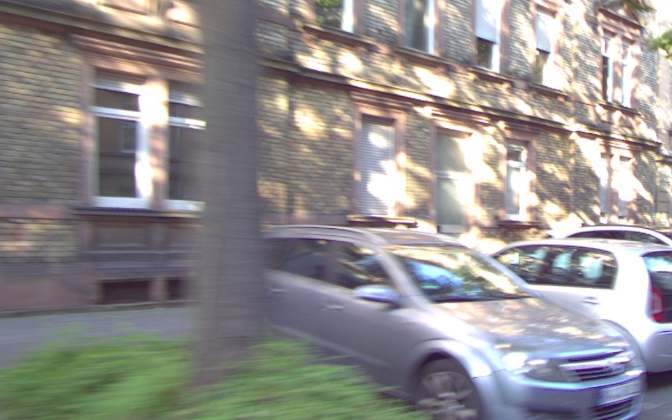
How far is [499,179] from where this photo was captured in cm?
1483

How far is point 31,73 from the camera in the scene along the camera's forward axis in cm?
919

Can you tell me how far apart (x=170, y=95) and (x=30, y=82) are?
2.01m

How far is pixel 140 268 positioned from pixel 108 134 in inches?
217

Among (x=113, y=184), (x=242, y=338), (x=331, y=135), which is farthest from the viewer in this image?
(x=113, y=184)

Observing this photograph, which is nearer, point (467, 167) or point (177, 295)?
point (177, 295)

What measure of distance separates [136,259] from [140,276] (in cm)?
26

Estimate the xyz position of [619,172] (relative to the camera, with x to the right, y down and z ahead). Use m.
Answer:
(8.53, -1.10, 17.66)

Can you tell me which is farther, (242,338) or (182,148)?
(182,148)

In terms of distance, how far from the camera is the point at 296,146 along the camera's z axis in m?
11.7

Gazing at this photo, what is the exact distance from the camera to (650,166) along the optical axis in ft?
61.3

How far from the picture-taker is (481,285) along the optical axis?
16.3 feet

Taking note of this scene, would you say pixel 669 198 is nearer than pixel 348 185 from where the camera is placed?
No

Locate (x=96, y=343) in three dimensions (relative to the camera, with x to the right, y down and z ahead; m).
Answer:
(-1.99, 1.08, 5.37)

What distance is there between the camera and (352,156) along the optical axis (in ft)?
40.5

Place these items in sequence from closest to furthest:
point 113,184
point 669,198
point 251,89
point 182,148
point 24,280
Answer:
point 251,89 < point 24,280 < point 113,184 < point 182,148 < point 669,198

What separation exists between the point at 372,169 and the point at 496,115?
3988 millimetres

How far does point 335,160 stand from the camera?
1210 centimetres

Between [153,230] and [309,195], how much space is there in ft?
9.88

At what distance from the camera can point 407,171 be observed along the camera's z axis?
1315 centimetres

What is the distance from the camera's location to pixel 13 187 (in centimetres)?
902

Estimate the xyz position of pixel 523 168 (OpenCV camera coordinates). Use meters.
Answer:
(4.93, -1.06, 15.72)

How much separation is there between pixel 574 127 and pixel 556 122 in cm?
86
